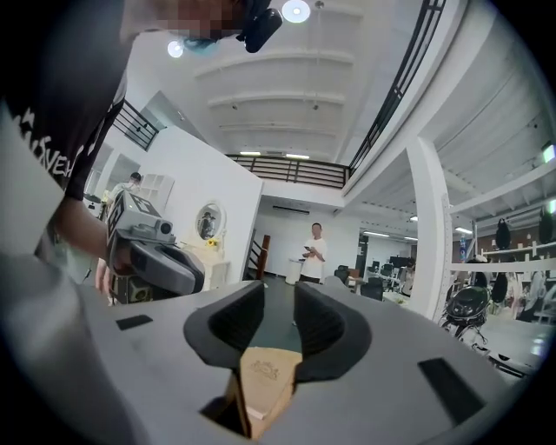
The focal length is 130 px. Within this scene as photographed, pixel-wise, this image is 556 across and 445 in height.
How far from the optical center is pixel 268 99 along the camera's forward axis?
398.0 centimetres

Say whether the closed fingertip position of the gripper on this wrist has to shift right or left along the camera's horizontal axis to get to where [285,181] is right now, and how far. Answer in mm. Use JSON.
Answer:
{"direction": "right", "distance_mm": 233}

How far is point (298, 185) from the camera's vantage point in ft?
11.604

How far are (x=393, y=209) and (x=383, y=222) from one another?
5.052 feet

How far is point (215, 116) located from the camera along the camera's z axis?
5012mm

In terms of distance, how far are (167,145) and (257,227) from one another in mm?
3782

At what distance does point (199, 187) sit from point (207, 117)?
5228mm

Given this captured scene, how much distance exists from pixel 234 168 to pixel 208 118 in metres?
5.336

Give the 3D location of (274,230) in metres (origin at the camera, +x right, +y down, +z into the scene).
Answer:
(-0.118, 0.371, 4.601)

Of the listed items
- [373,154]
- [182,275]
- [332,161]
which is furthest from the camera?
[332,161]

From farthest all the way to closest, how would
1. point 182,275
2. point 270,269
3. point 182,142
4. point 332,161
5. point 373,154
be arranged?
point 332,161, point 270,269, point 182,142, point 373,154, point 182,275

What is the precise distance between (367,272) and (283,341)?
16.836 ft

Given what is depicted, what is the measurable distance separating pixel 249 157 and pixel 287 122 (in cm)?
263.7

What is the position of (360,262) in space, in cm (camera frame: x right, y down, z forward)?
(348.7, 178.9, 486.4)

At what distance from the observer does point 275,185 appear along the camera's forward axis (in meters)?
3.672

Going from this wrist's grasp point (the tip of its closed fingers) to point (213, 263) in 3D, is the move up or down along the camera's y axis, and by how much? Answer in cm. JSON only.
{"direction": "down", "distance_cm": 46.6}

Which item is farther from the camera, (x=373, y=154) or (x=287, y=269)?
(x=287, y=269)

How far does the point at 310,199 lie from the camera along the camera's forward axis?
11.151 ft

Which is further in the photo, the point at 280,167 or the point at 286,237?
the point at 286,237

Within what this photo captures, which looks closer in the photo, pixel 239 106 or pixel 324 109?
pixel 324 109

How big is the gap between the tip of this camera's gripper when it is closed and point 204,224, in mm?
2207

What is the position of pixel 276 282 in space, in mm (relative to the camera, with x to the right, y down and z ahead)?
(-23, 1873, 3789)

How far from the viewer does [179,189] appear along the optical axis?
2.231 m

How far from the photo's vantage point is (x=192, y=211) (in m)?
2.067

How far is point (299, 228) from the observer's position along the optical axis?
4.462 metres

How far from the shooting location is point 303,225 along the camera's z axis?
14.618 feet

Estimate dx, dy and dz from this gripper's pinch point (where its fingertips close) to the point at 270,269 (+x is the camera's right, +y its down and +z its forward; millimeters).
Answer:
(-228, 1650, 4259)
